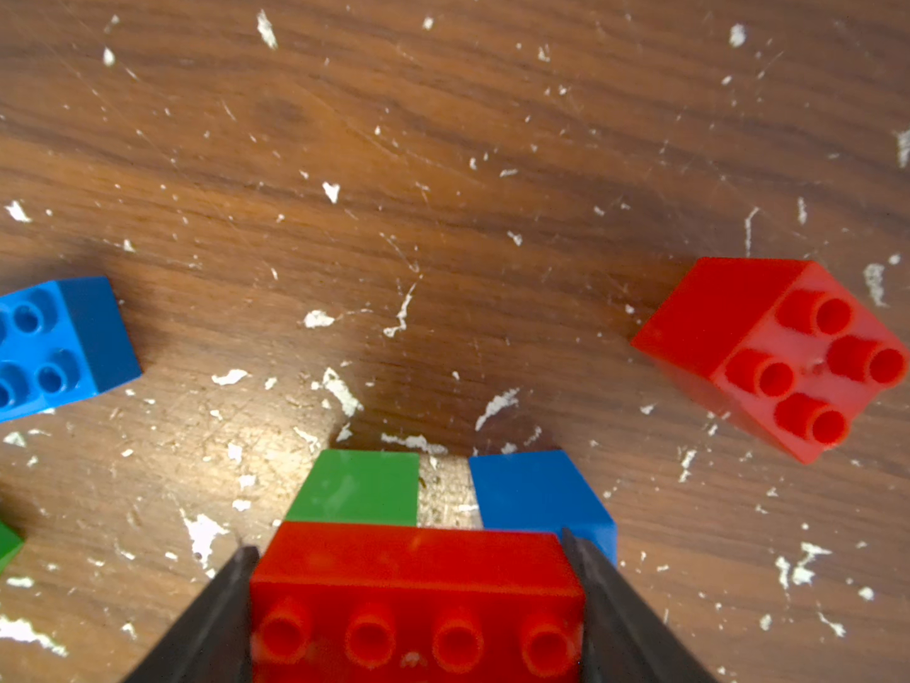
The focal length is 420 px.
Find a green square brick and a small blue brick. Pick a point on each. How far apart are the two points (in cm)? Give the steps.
Green square brick: pixel (362, 485), depth ≈ 11.3 cm
Small blue brick: pixel (534, 490), depth ≈ 11.7 cm
Offset across the image ≈ 4.7 cm
Depth offset = 11.7 − 11.3 = 0.4 cm
Distance = √(offset across the image² + depth offset²) = √(4.7² + 0.4²) = 4.7 cm
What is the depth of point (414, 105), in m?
0.122
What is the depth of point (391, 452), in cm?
13.1
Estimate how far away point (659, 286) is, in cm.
12.8
